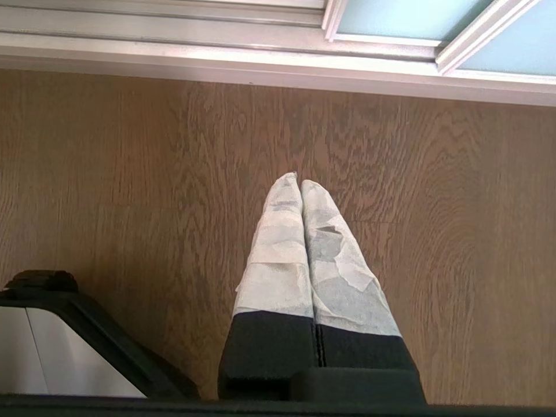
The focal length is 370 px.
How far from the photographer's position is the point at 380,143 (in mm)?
666

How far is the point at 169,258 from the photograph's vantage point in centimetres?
63.8

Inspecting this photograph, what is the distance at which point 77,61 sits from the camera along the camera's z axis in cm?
60.3

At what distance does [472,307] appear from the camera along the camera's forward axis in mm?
689

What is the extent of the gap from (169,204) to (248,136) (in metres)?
0.180

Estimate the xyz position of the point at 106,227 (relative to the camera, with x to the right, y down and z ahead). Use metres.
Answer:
(-0.297, 0.033, 0.632)

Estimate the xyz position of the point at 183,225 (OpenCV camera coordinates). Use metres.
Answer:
(-0.165, 0.029, 0.640)

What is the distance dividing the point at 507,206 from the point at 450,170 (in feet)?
0.412

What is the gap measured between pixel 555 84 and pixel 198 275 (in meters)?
0.649

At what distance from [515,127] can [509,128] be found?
0.011 meters

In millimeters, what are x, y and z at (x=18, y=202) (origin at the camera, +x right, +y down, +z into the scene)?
(-450, -10, 625)

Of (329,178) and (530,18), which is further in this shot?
(329,178)

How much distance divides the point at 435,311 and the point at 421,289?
48mm

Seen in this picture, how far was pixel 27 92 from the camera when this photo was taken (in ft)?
2.070

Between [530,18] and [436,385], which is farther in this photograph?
[436,385]

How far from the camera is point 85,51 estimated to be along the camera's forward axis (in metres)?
0.572

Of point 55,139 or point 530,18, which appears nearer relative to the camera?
point 530,18

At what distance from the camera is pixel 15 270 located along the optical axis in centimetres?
62.1

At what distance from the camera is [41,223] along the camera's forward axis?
626mm

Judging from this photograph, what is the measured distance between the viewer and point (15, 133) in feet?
2.060

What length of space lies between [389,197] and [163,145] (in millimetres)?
407
